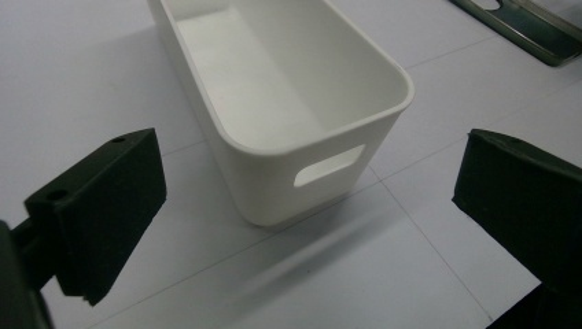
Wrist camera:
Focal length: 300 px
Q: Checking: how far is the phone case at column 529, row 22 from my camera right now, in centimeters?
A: That's 35.5 centimeters.
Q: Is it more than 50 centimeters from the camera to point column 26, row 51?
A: No.
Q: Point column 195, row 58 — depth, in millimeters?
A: About 284 millimeters from the camera.
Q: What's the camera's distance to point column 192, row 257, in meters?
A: The camera is 0.185 meters from point column 192, row 257.
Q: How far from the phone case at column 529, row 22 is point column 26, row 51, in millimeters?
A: Roughly 544 millimeters in a straight line.
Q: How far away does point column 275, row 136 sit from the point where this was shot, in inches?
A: Close to 9.4 inches.
